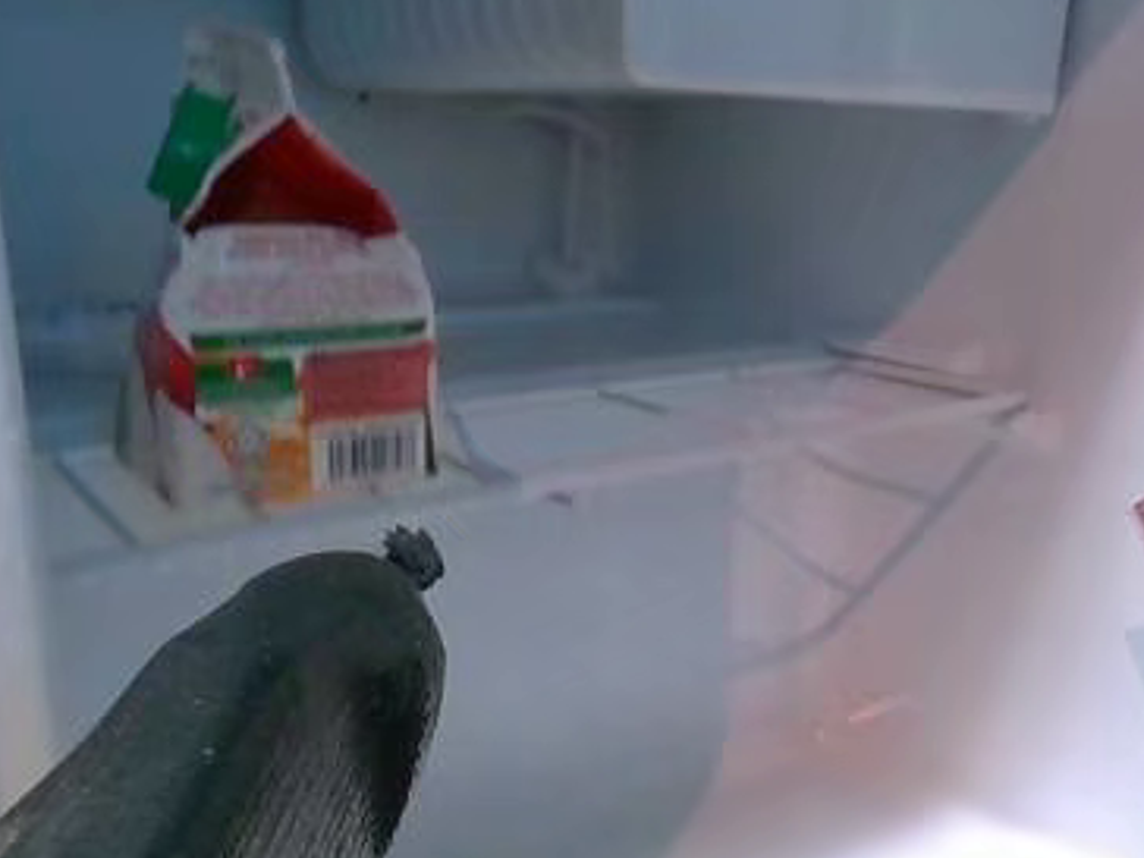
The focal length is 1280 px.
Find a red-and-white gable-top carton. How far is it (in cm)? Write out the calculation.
Location: (281, 319)
Endpoints: (282, 58), (282, 507)
Span in the image = 507 - 58 = 449 px
Real span ≈ 11.3 cm
Depth = focal length · real span / span in the image = 1280 · 11.3 / 449 = 32.2 cm
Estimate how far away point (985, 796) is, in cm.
50.9
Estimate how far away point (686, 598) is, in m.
0.549
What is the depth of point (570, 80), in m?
0.369
